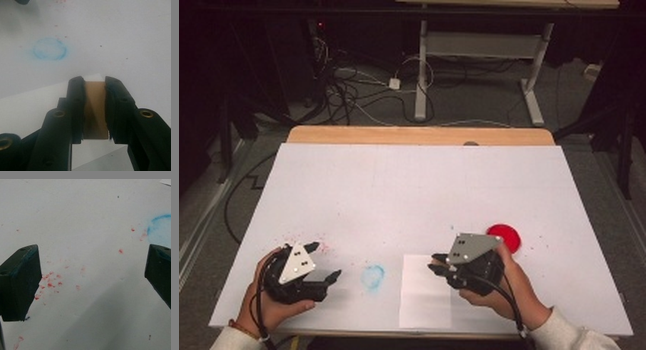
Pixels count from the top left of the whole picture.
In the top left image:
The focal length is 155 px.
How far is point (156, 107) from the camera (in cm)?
20.3
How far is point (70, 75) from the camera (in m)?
0.210
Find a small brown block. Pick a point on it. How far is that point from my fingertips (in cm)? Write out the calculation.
Where the fingertips would meet: pixel (93, 97), depth ≈ 11.2 cm
Small brown block: pixel (94, 108), depth ≈ 9.6 cm
Ahead = object depth - fingertip depth = 9.6 - 11.2 = -1.6 cm
Right of the fingertips ≈ 0.0 cm
Down from the fingertips ≈ 0.6 cm
Total distance = √(ahead² + right² + down²) = √((-1.6)² + 0.0² + 0.6²) = 1.7 cm
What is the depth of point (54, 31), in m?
0.247
